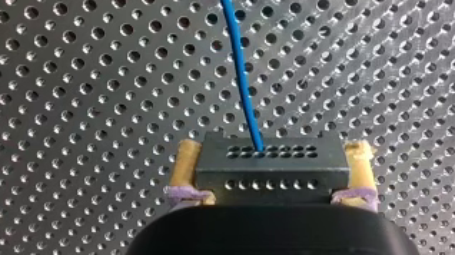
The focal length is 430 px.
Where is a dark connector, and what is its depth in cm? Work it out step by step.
Location: (271, 162)
Endpoints: (195, 168), (348, 168)
Size in pixels = 348 - 195 = 153 px
True size: about 3.5 cm
Distance = focal length * true size / size in pixels = 430 * 3.5 / 153 = 9.8 cm
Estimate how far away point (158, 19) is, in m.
0.299
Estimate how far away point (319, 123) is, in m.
0.336
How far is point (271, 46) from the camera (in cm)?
30.9
